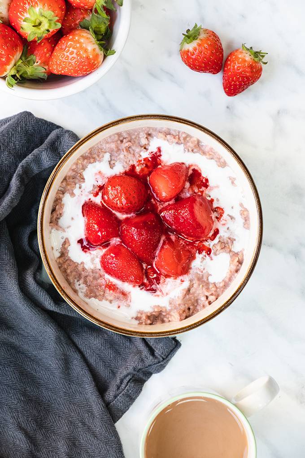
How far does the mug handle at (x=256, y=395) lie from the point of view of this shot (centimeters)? around 52.2 cm
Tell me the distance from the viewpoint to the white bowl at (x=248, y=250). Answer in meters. around 0.520 m
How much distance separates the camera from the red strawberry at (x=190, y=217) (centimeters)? around 50.2 cm
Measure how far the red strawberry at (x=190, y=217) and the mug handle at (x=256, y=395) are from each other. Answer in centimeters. around 13.9 cm
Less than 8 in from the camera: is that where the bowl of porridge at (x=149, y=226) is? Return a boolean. false
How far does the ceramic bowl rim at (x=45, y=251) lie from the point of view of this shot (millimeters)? around 512 mm
